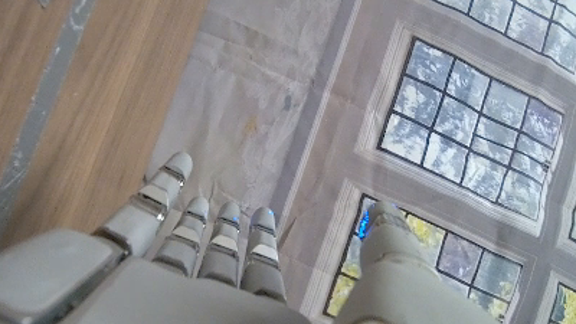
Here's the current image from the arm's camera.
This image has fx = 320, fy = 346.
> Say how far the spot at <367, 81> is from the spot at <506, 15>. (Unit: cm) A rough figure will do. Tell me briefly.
About 25 centimetres, straight-line.
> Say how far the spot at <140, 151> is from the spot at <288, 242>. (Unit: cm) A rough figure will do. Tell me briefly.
About 22 centimetres, straight-line.
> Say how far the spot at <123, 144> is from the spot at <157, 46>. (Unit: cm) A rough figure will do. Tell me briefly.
About 10 centimetres, straight-line.
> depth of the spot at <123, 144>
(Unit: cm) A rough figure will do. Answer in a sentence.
It's roughly 30 centimetres from the lens.
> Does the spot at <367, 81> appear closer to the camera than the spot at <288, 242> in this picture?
Nope
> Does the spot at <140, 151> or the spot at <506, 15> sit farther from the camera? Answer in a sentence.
The spot at <506, 15> sits farther back.
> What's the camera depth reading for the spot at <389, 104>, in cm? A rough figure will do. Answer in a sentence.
It's 50 centimetres away.
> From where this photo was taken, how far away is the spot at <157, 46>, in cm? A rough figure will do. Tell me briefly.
About 32 centimetres.
